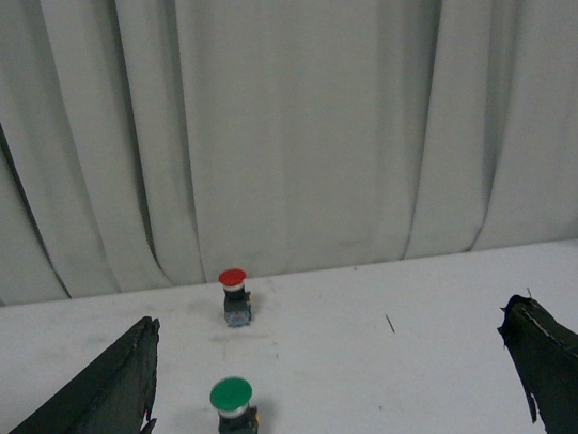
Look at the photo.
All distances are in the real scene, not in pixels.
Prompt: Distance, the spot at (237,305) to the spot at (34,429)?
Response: The 3D distance between the spot at (237,305) and the spot at (34,429) comes to 52.3 centimetres.

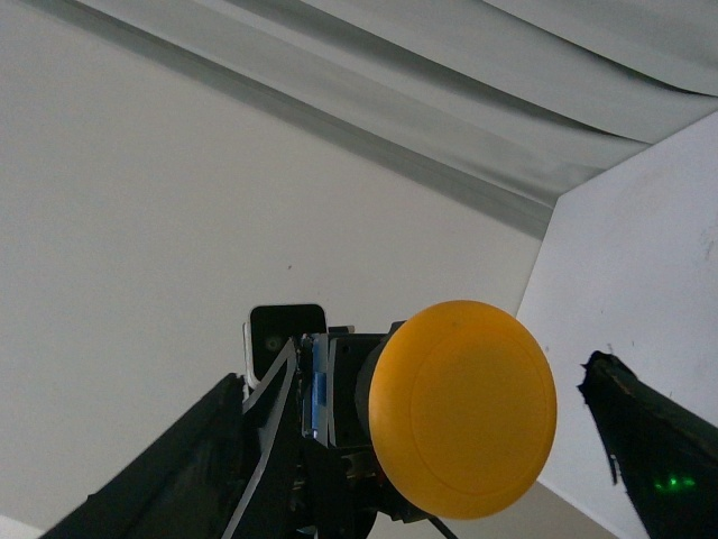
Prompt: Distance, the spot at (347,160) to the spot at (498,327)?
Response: The 3D distance between the spot at (347,160) and the spot at (498,327) comes to 77.8 centimetres.

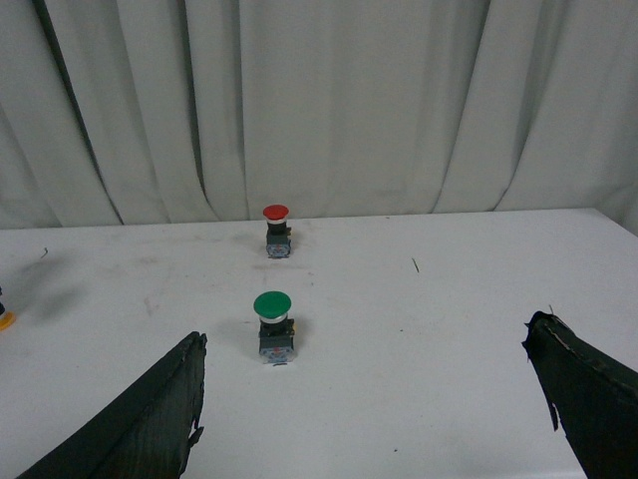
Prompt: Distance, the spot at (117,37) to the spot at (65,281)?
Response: The 3D distance between the spot at (117,37) and the spot at (65,281) comes to 35.0 centimetres.

